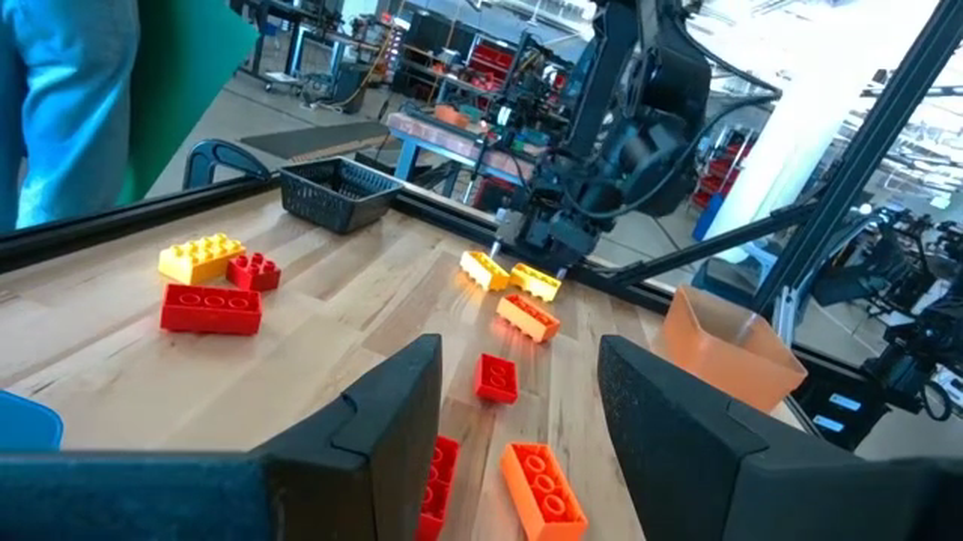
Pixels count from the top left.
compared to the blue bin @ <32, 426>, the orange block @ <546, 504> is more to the right in this shot.
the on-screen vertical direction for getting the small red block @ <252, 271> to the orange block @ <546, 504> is down
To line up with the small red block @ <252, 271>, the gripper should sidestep left.
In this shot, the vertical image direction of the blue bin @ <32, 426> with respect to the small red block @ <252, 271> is down.
